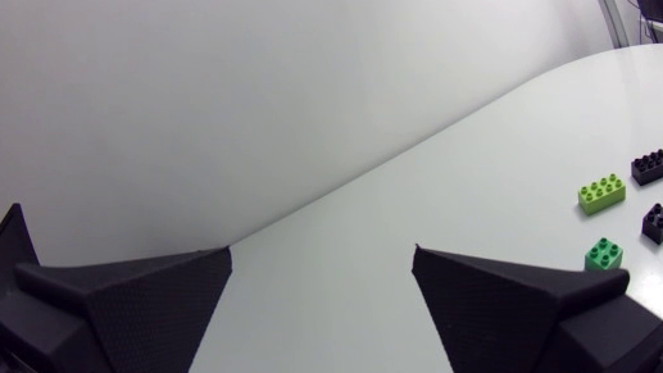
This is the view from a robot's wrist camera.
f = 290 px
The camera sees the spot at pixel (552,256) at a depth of 23.6 cm.
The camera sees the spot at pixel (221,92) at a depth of 69.6 cm.
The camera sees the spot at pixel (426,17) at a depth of 68.6 cm.
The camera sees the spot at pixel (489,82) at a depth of 75.5 cm.
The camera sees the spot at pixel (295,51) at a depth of 68.7 cm.
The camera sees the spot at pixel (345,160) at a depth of 78.5 cm.
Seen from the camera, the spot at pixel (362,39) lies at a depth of 69.2 cm.
